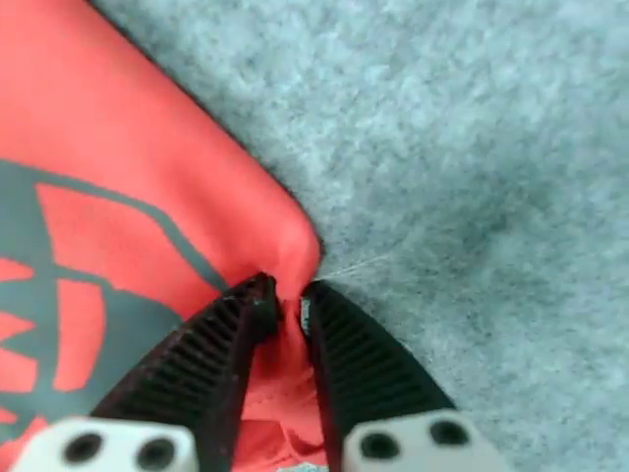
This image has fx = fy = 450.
Operator: which one closer to camera, the point at (279, 327) or the point at (193, 442)? Tell me briefly.
Robot: Should be the point at (193, 442).
Operator: dist the point at (193, 442) to the point at (76, 405)? Tell me briefly.
Robot: Somewhere around 0.101m.
Operator: Estimate the camera's range to the point at (563, 428). Tell me briefly.
Robot: 0.147m.
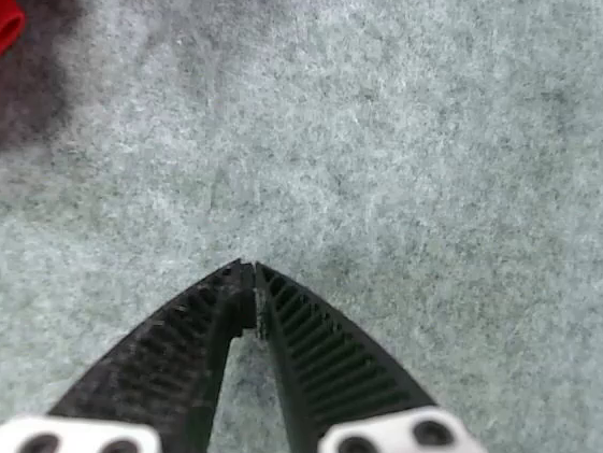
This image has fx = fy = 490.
Operator: which one closer to camera, the point at (55, 429) or the point at (141, 184)? Tell me briefly.
Robot: Should be the point at (55, 429).
Operator: dist the point at (460, 271) to the point at (99, 18)? Tell me briefly.
Robot: Somewhere around 0.130m.
Operator: Estimate the camera's range to the point at (72, 221). Tell me briefly.
Robot: 0.136m.
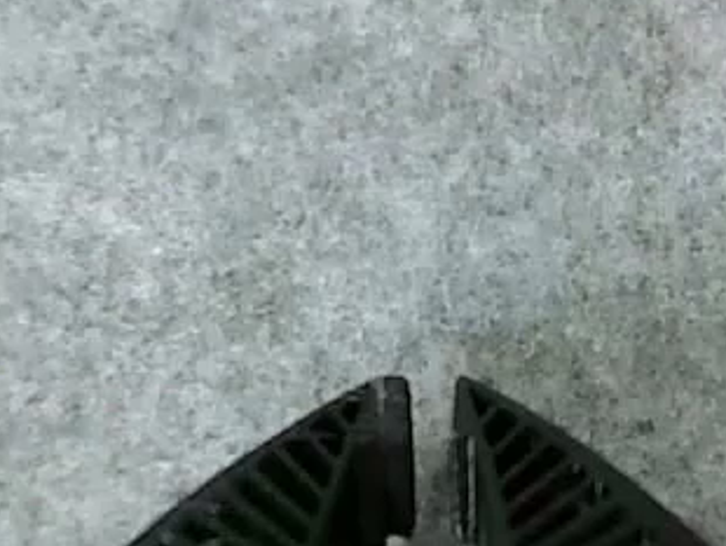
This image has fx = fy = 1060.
Operator: which one closer to camera, the point at (415, 1) or the point at (261, 504)? Tell me briefly.
Robot: Should be the point at (261, 504).
Operator: dist the point at (415, 1) to the point at (516, 305)? Tell me briefly.
Robot: Somewhere around 0.054m.
Operator: Estimate the camera's range to the point at (708, 298). Tell me briefly.
Robot: 0.170m.
